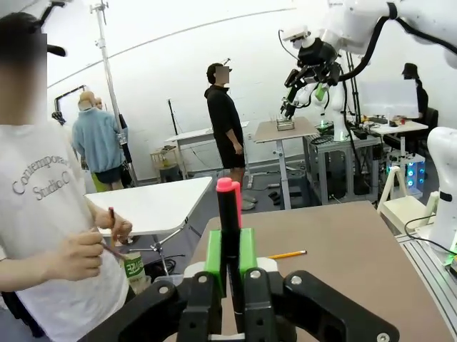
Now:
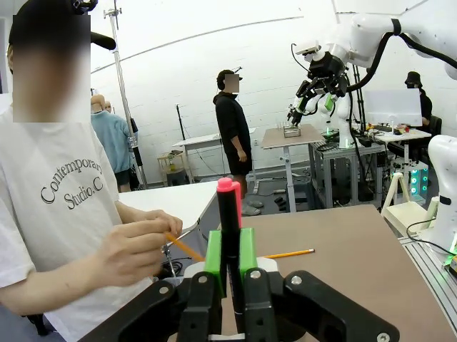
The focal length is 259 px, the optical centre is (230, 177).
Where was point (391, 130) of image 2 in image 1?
[387, 122]
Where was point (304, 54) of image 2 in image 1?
[292, 40]
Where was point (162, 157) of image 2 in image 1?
[155, 152]
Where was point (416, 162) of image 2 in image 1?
[413, 155]
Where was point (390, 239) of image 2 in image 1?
[387, 237]
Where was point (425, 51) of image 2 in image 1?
[424, 36]
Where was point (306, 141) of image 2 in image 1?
[300, 134]
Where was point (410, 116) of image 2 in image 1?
[407, 108]
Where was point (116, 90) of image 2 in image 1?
[105, 86]
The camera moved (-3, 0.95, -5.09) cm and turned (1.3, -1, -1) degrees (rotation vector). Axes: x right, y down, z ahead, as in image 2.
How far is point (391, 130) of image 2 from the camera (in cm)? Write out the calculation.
In image 1: (387, 122)
Lens distortion: too large to triangulate
Depth by eye: about 229.6 cm
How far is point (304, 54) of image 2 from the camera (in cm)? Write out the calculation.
In image 1: (292, 40)
Lens distortion: too large to triangulate
Depth by eye: about 64.3 cm
